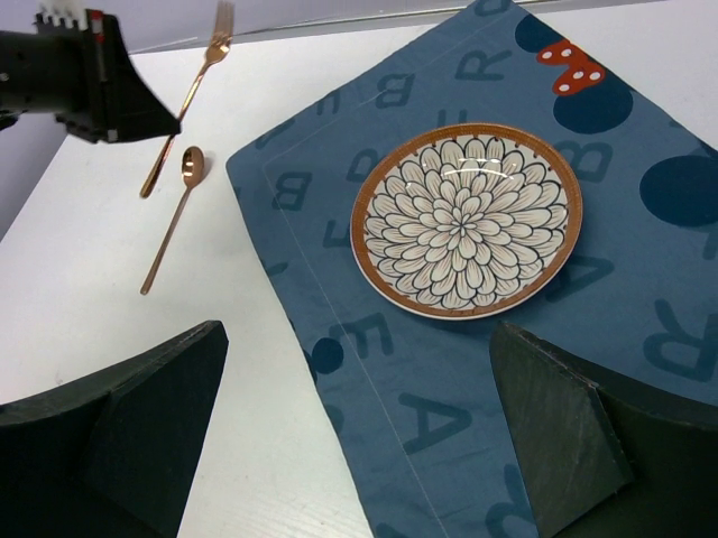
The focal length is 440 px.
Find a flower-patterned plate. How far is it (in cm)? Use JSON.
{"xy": [467, 218], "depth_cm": 42.4}
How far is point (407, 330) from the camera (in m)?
0.400
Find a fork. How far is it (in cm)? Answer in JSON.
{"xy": [220, 42], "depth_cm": 43.6}
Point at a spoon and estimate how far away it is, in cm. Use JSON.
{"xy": [193, 159], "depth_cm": 58.3}
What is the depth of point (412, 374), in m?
0.382
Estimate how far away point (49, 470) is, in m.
0.067
